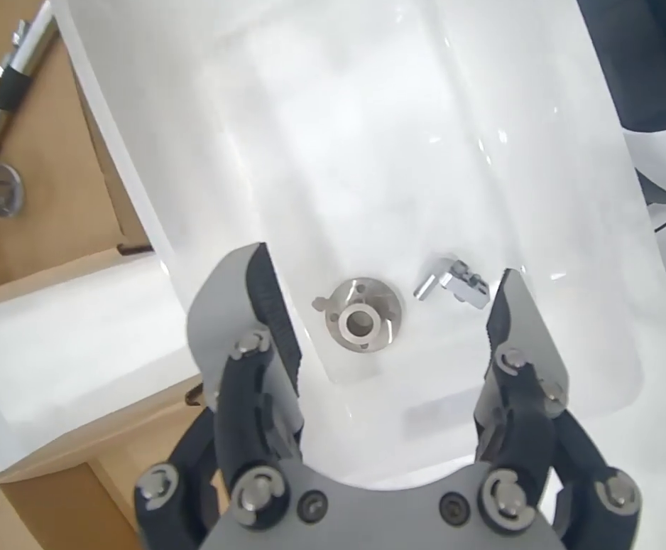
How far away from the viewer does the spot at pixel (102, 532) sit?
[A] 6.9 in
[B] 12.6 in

[B]

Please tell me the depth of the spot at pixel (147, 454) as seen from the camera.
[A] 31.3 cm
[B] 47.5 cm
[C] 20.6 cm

[A]

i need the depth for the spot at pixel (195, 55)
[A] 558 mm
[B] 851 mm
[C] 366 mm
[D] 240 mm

[D]

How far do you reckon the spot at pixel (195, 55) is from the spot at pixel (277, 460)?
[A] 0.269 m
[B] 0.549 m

[A]

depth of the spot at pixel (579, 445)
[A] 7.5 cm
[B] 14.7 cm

[A]

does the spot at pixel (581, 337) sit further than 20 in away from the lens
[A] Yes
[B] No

[B]

